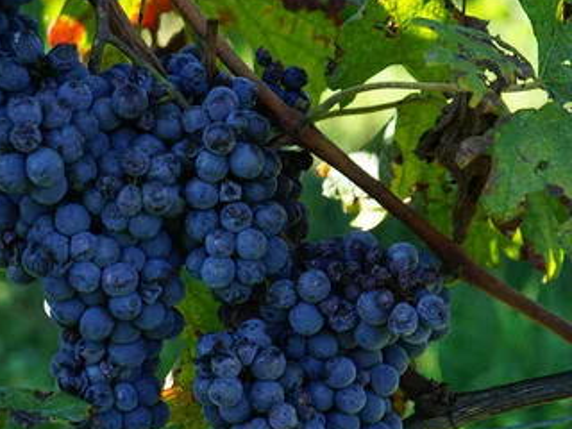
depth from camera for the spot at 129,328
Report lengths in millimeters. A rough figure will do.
769 mm
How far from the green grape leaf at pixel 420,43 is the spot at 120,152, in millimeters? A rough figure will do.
143 mm
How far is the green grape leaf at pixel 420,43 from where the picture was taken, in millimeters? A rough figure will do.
827 mm
